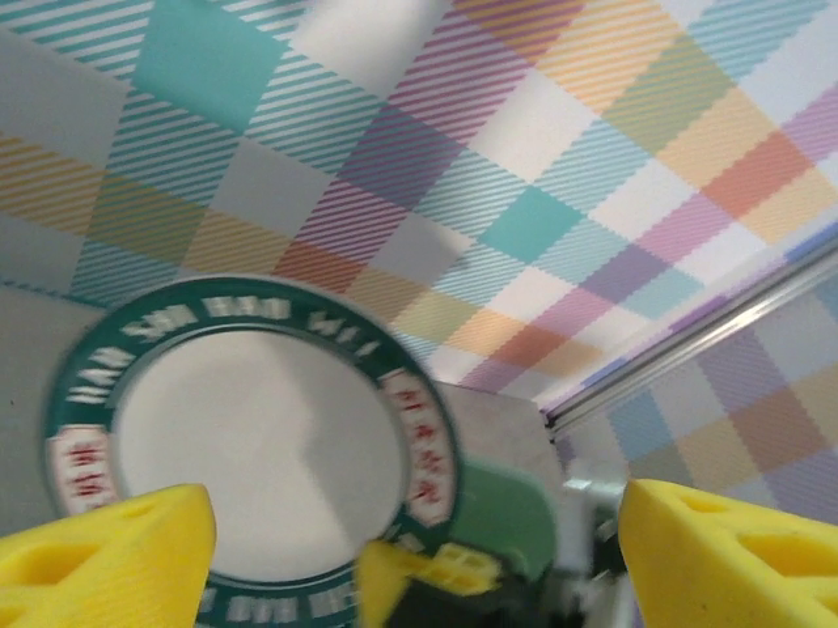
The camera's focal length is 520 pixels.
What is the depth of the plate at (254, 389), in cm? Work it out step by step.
True span ≈ 15.2 cm
Edges: (103, 319), (368, 539)
Apparent span = √((368 - 103)² + (539 - 319)²) = 344 px
Depth = focal length × true span / apparent span = 520 × 15.2 / 344 = 23.0 cm
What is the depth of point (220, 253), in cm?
52.7
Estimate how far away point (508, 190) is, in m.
0.518
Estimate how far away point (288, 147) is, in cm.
44.5
